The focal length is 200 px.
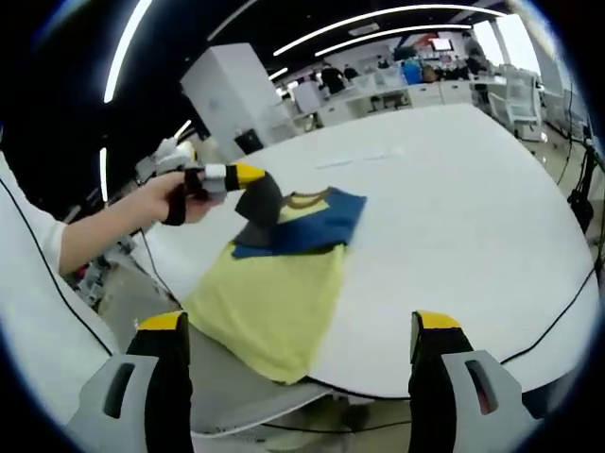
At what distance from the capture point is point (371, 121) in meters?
0.882

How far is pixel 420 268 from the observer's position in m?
0.240

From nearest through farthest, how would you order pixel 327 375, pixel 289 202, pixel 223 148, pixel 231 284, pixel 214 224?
pixel 327 375 < pixel 231 284 < pixel 289 202 < pixel 214 224 < pixel 223 148

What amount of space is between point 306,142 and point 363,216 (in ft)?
2.651

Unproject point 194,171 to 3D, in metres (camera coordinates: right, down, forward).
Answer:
(-0.161, -0.086, 0.270)

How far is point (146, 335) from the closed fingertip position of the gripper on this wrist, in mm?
106

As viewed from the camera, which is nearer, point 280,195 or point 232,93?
point 280,195

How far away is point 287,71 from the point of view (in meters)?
4.814

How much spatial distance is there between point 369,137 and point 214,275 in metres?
0.725

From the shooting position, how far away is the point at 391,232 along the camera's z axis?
314 mm

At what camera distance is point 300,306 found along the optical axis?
288 millimetres

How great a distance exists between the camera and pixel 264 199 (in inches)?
13.18

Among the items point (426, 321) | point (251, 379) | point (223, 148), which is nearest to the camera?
point (426, 321)

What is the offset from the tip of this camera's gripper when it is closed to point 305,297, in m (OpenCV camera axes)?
(-0.001, 0.054, 0.169)

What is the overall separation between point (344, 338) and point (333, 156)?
627mm

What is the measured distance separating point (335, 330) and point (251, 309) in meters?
0.157

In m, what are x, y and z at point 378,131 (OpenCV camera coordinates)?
(0.329, -0.396, 0.718)

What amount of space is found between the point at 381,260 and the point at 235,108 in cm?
320.4

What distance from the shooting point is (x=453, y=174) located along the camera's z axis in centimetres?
33.7

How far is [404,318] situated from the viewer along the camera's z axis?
0.663 ft

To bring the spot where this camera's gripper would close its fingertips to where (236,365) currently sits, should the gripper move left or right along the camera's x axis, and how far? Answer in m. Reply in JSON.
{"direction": "left", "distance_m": 0.108}

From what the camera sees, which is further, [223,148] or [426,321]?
[223,148]

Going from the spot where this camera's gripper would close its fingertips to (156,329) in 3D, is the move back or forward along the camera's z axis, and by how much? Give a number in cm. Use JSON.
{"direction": "back", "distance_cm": 5.4}

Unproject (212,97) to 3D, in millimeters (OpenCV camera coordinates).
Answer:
(-1442, -2156, 2601)

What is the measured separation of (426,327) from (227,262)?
464 millimetres

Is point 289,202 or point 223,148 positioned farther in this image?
point 223,148

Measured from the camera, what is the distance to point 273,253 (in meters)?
0.412
